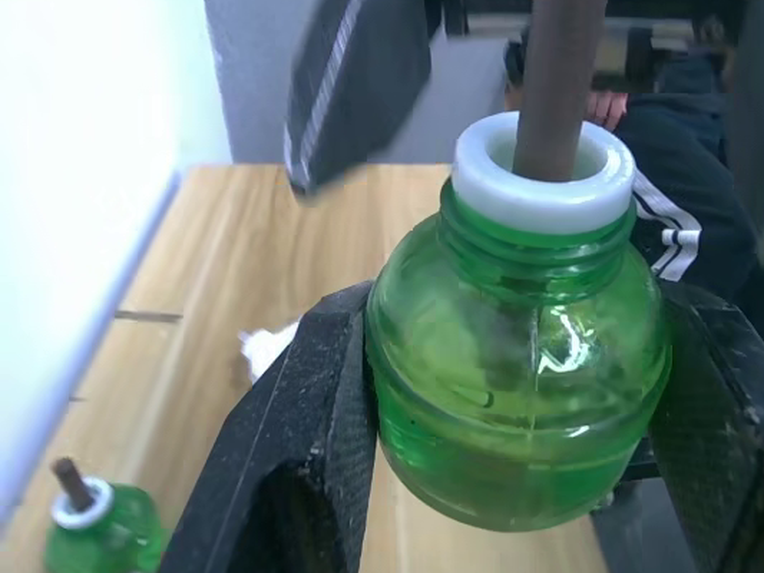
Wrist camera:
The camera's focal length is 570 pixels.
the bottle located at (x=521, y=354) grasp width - 4.0 centimeters.
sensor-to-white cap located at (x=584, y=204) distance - 6.1 centimeters.
